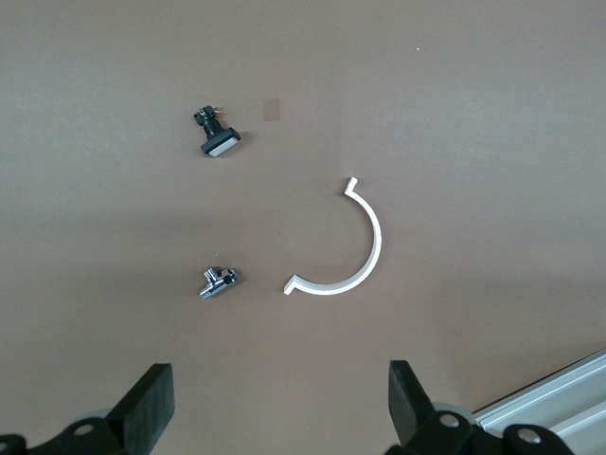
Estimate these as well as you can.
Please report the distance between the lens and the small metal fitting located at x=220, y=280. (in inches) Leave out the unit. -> 21.0
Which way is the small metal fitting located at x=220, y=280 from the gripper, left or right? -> left
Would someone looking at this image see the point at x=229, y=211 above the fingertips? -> yes
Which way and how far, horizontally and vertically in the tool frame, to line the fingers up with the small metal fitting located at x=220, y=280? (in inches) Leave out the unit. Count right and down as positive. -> [-4.5, 1.6]
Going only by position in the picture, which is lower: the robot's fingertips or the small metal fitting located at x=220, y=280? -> the robot's fingertips
